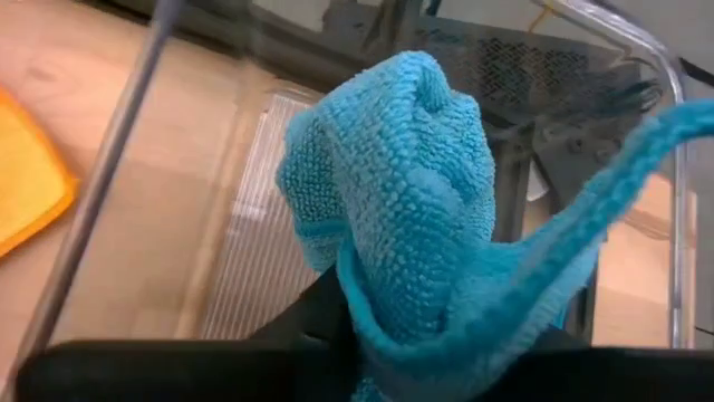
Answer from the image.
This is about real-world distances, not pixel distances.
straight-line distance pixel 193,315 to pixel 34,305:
2 in
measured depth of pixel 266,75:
7 in
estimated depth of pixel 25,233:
5 in
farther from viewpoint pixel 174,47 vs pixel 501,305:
pixel 174,47
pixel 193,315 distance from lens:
6 in
